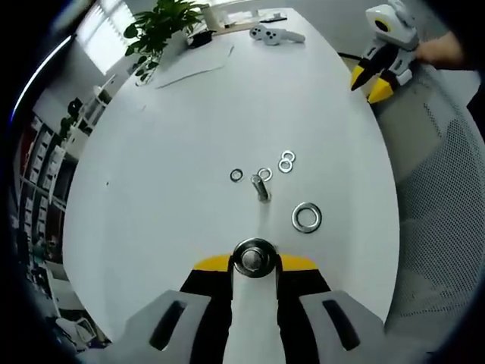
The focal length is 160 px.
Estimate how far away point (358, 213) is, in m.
0.164
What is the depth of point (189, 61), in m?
0.432
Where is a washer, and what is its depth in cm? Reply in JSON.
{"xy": [305, 229], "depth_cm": 17.3}
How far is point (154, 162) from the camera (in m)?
0.264
